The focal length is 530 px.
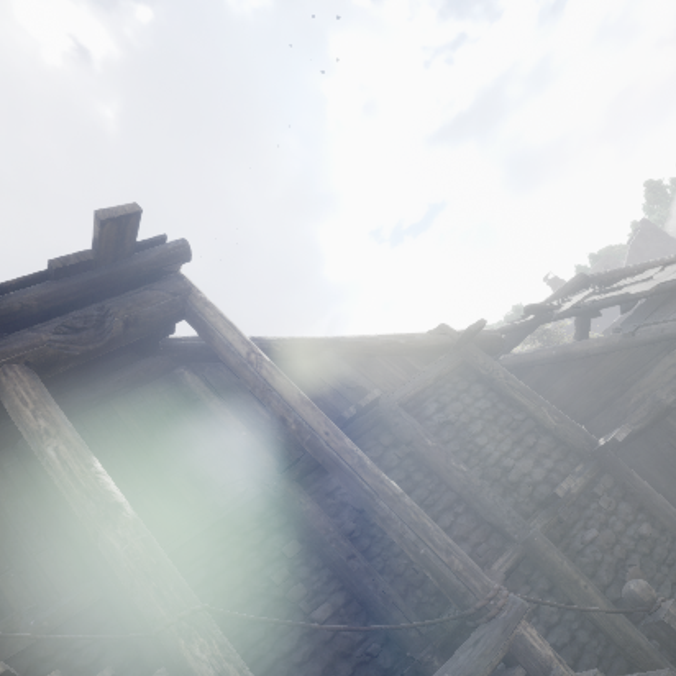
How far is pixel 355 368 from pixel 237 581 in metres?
4.28

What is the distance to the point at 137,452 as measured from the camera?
7015 millimetres

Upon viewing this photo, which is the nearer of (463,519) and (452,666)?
(452,666)

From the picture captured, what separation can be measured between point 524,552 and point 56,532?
6.46 m

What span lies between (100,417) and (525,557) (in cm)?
650

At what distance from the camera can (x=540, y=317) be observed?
1337cm

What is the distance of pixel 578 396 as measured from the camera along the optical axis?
12996 mm

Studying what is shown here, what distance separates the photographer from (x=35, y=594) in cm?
547

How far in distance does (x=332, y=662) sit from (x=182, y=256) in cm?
532

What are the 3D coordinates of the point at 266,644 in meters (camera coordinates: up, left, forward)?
(-3.70, 0.86, 5.89)

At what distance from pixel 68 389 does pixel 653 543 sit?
9.31 m

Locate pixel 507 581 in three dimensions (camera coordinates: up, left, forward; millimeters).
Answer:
(-3456, -2350, 7373)

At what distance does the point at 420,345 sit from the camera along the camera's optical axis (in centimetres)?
999

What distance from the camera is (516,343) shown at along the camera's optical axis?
14.6 meters

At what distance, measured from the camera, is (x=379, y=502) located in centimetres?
519

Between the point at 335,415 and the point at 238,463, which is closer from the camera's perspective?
the point at 238,463

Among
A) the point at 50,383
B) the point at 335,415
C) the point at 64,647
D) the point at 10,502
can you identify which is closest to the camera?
the point at 64,647

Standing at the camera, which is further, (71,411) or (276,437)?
(276,437)

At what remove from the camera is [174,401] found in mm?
7767

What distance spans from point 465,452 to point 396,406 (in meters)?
1.33

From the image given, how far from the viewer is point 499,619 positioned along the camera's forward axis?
4698 millimetres

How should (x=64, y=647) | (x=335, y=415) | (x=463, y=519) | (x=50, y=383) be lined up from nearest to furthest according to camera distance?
(x=64, y=647)
(x=50, y=383)
(x=463, y=519)
(x=335, y=415)

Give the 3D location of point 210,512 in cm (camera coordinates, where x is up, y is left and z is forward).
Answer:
(-238, 173, 672)
